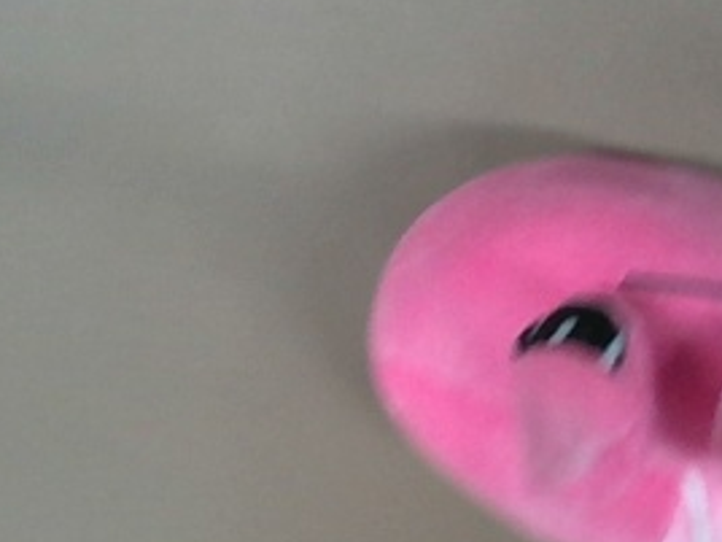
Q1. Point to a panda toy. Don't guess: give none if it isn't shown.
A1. none

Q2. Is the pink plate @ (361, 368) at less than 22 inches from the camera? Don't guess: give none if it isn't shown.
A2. none

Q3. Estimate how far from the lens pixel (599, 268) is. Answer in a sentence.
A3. In camera coordinates, pixel (599, 268) has a depth of 12.1 inches.

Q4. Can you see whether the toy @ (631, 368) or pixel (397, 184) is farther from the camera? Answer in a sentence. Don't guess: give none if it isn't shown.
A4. Of the toy @ (631, 368) and pixel (397, 184), the more remote from the camera is pixel (397, 184).

